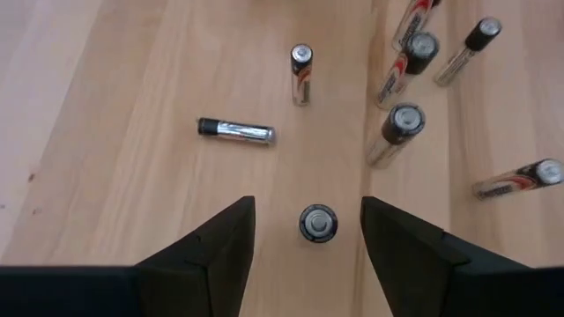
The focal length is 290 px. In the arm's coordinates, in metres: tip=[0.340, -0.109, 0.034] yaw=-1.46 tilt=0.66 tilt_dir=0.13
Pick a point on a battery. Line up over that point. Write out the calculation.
Battery: pixel (541, 174)
Where the gripper would land: (310, 211)
Gap right in the picture ≈ 0.090 m
Gap up in the picture ≈ 0.013 m
Picture right, in the arm's axes = (cos(yaw), sin(yaw)) = (cos(-1.46), sin(-1.46)) = (0.111, -0.994)
Picture up, in the arm's axes = (-sin(yaw), cos(yaw)) = (0.994, 0.111)
Move = gap right × picture right + gap up × picture up = 0.090 × (0.111, -0.994) + 0.013 × (0.994, 0.111) = (0.023, -0.088) m
New position = tip + move = (0.340, -0.109) + (0.023, -0.088) = (0.363, -0.197) m
Length of the move = √(0.023² + (-0.088)²) = 0.091 m
Lined up before moving (within 0.02 m)? 0.091 ≥ 0.02, so no
